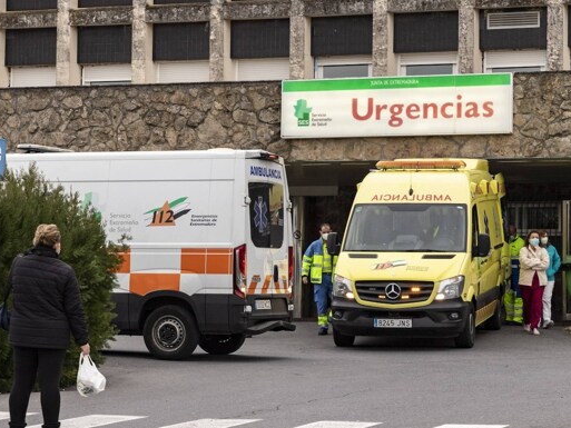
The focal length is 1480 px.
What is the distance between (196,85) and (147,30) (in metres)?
9.09

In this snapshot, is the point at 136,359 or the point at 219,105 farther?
the point at 219,105

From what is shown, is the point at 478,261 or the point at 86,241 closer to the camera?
the point at 86,241

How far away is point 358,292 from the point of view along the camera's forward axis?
20786 mm

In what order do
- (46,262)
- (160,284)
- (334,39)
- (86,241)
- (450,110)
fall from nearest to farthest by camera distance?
(46,262) < (86,241) < (160,284) < (450,110) < (334,39)

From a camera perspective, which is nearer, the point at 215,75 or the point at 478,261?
the point at 478,261

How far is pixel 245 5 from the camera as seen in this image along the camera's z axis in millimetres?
35309

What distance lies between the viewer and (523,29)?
33.9m

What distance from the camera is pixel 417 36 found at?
1358 inches

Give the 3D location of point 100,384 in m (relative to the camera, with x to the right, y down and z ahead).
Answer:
(-1.43, 1.32, 11.42)

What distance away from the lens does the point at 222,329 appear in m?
18.5

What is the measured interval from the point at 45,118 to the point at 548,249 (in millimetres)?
9797

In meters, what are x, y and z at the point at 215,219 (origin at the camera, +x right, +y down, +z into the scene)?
(-0.89, 0.07, 18.67)

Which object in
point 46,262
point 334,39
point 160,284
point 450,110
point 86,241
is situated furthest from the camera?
point 334,39

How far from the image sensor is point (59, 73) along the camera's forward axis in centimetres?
3663

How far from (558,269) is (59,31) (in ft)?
50.5

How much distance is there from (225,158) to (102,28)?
18945mm

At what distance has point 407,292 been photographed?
20.6 meters

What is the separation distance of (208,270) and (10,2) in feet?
68.3

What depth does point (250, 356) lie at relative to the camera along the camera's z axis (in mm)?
19826

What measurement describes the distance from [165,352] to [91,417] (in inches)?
245

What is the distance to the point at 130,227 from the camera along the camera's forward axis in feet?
62.8

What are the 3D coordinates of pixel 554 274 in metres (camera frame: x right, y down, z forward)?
(4.88, 1.09, 26.75)
